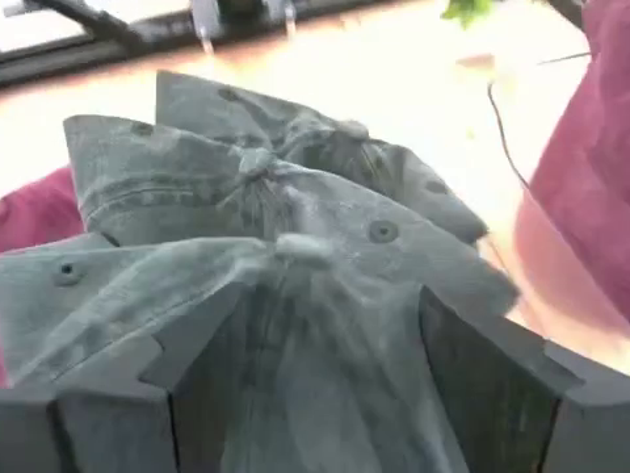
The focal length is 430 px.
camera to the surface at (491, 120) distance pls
41.3 cm
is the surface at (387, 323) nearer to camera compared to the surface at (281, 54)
yes
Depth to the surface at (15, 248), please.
32.6 cm
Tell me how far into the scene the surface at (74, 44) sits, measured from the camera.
52.8 cm
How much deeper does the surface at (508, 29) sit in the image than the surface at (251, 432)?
34.6 cm
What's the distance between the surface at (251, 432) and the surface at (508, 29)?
49.2 cm
